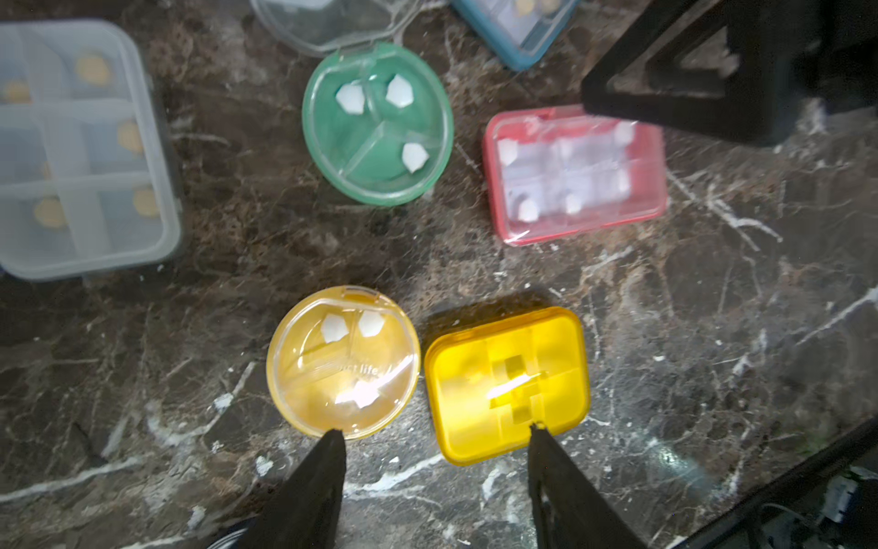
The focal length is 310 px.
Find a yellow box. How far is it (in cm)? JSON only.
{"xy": [507, 372], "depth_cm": 17.6}
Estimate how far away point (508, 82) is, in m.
0.187
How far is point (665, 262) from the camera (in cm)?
22.0
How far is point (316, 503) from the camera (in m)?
0.076
